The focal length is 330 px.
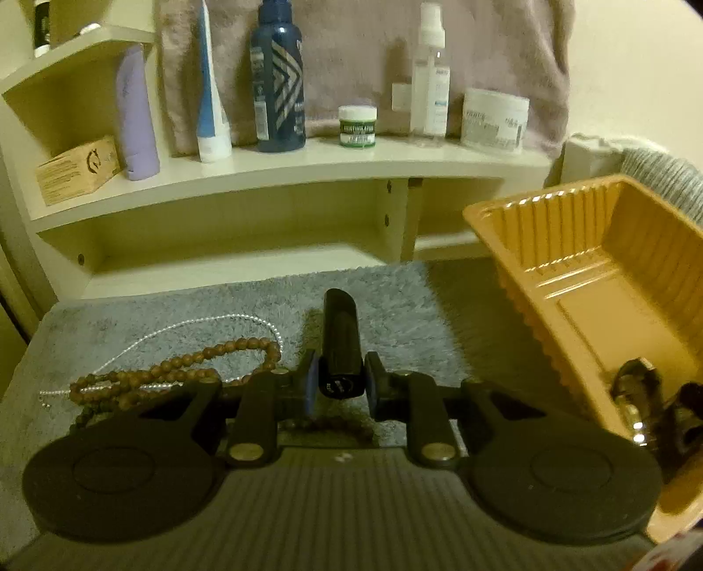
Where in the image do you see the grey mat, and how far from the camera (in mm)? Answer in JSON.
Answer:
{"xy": [396, 316], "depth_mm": 220}

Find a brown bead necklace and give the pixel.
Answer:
(176,374)

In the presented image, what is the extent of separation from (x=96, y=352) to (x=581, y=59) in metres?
0.615

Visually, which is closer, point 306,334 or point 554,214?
point 306,334

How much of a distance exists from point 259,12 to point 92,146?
168 mm

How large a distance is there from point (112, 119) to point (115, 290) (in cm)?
16.3

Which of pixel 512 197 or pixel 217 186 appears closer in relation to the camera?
pixel 217 186

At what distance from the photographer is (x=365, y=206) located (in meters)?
0.323

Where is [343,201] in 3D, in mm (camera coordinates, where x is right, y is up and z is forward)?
(0, 76, 317)

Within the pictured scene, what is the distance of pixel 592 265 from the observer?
0.783ft

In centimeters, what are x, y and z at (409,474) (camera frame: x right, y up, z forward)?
(1.2, -3.7, 5.3)

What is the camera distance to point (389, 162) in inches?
8.45

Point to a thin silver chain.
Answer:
(175, 326)

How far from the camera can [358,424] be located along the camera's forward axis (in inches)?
6.09

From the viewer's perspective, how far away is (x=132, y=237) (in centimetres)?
29.6

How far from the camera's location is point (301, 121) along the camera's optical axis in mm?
229

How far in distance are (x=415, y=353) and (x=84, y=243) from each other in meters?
0.324

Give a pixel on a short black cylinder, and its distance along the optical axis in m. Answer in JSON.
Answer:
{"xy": [341, 343], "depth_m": 0.145}

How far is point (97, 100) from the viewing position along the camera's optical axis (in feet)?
0.676

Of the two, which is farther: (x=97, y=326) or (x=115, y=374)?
(x=97, y=326)

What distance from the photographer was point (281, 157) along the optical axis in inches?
8.78
